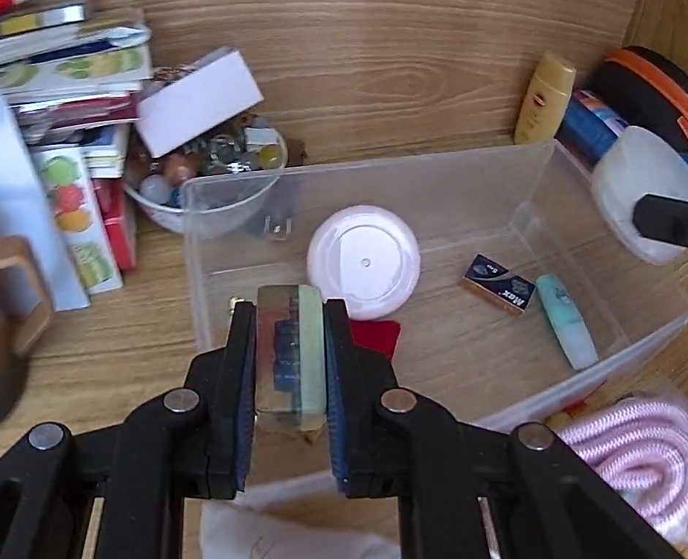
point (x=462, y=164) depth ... 27 centimeters
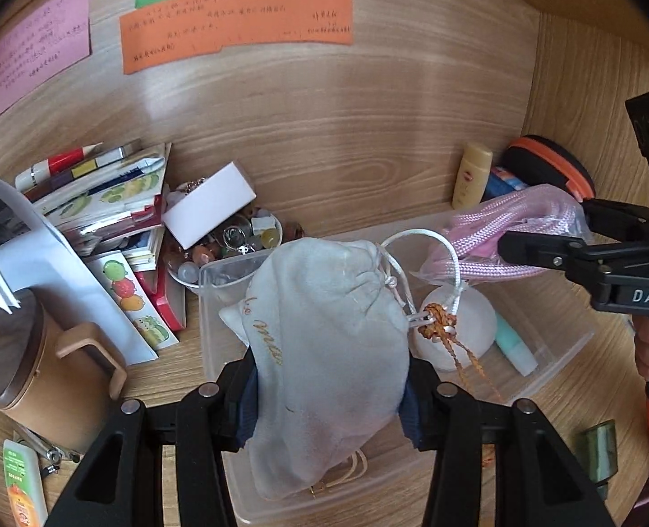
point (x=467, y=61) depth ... 24 centimeters
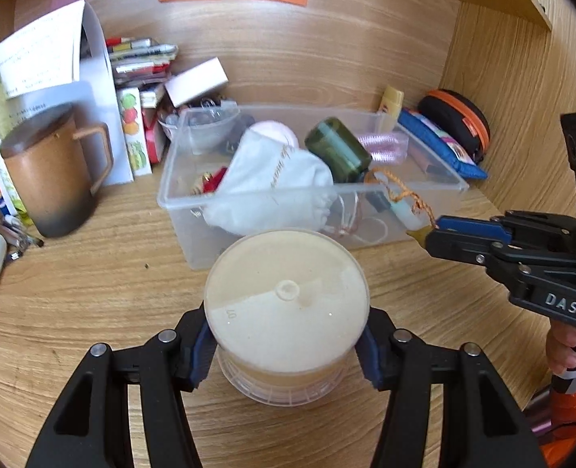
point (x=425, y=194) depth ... 18 centimeters
